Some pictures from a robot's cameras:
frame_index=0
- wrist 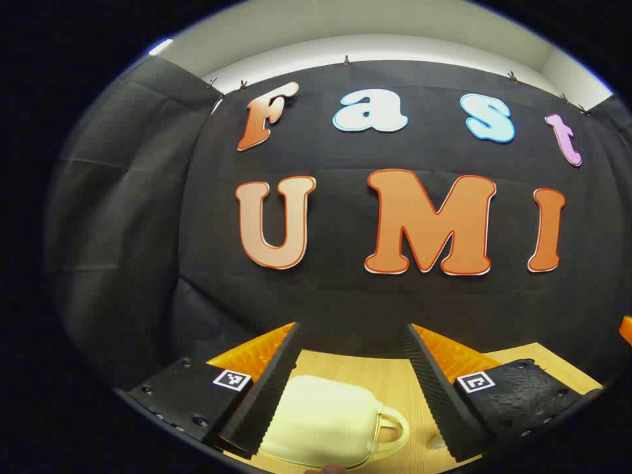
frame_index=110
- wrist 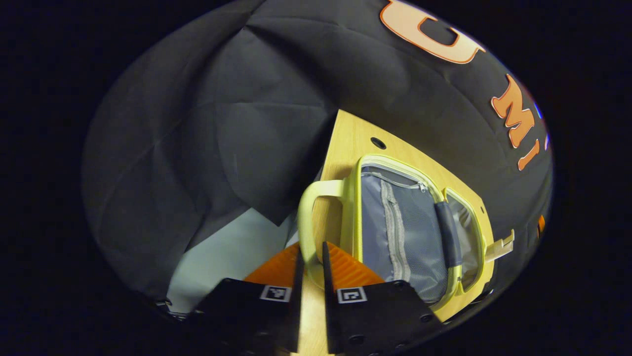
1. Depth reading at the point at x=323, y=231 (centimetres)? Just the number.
15.7
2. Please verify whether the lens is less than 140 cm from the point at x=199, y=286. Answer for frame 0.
Yes.
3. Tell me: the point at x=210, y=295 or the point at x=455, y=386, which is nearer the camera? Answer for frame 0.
point at x=455, y=386
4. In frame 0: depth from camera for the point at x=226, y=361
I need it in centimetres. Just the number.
8.6
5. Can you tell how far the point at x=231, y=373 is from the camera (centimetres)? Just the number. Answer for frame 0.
7.0
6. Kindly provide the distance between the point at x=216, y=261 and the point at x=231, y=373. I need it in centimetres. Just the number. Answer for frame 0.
66.1
